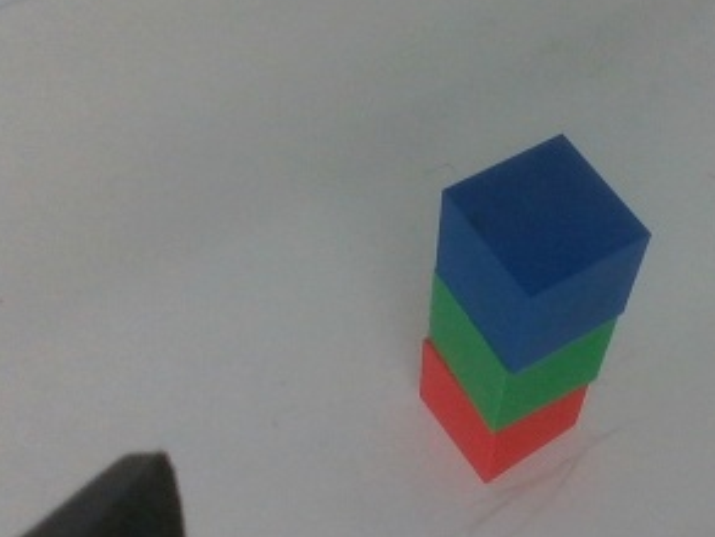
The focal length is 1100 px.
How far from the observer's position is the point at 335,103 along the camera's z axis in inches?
24.60

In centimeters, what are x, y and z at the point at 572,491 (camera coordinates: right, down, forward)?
(9.2, 9.7, 47.2)

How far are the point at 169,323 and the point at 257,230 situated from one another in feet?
0.228

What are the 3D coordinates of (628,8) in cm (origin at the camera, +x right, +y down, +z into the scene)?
(16.5, -16.0, 66.1)

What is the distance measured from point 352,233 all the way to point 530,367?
0.206m

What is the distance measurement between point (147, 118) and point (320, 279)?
14.5 centimetres

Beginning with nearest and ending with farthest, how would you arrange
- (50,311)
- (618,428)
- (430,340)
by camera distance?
(430,340) → (618,428) → (50,311)

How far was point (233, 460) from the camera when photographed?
48.9cm

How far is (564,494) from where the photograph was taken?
471 mm

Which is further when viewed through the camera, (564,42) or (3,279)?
(564,42)

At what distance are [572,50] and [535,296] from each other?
0.343 meters

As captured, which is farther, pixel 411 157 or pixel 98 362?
pixel 411 157

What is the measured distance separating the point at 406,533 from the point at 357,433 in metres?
0.052

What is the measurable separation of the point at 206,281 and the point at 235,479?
11.0 cm

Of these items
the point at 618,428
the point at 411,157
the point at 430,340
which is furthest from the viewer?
the point at 411,157

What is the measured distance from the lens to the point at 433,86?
63.0cm

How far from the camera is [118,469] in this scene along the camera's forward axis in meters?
0.116

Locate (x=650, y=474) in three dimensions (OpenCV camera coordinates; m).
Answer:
(0.128, 0.091, 0.475)

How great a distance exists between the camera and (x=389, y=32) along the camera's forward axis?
0.656 metres

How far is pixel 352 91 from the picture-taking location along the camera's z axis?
2.069ft

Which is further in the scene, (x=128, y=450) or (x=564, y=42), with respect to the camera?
(x=564, y=42)

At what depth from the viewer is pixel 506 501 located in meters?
0.470

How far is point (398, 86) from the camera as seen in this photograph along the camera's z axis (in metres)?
0.631
